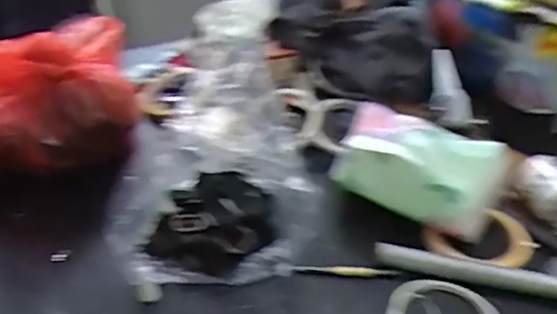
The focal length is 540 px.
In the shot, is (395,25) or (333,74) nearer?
(395,25)

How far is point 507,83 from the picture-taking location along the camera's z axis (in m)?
0.592

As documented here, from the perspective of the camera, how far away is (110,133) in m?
0.593

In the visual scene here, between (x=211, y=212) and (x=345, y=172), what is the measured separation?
14.4 centimetres

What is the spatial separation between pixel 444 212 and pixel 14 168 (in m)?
0.458

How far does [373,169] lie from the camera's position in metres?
0.525

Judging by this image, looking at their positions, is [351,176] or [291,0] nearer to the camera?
[351,176]

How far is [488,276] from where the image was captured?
19.04 inches

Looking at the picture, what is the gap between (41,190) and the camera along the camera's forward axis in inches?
24.91

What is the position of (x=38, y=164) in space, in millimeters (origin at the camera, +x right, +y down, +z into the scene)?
(-264, 9, 590)

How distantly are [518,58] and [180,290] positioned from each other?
0.424 m

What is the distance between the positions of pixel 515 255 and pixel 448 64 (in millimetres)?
212

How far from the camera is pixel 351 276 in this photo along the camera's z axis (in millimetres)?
491

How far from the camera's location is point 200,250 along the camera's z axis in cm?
49.2

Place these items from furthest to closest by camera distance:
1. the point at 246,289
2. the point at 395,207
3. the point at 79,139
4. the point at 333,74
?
the point at 333,74 → the point at 79,139 → the point at 395,207 → the point at 246,289

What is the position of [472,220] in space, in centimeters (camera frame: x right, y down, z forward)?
(18.9, 6.1, 52.1)

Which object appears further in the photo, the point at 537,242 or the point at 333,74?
the point at 333,74

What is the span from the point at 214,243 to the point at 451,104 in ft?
0.957

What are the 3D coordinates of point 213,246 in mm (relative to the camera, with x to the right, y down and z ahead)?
(-60, 83, 494)

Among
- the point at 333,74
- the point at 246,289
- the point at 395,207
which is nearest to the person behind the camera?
the point at 246,289

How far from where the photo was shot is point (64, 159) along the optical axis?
1.935 feet

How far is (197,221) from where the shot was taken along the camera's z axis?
0.512m

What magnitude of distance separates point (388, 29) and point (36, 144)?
1.328ft
